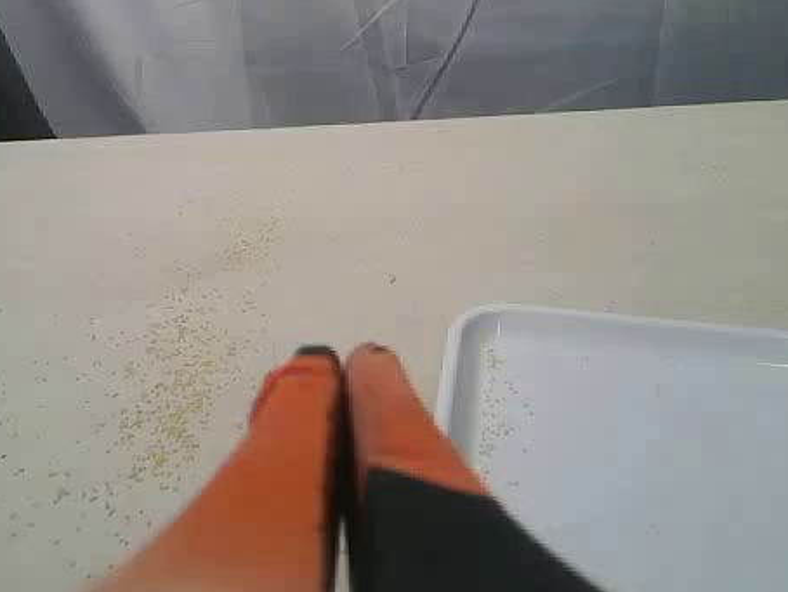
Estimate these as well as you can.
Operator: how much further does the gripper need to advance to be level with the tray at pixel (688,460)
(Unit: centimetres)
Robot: 20.0 cm.
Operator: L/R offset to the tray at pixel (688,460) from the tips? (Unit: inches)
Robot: 5.8 in right.
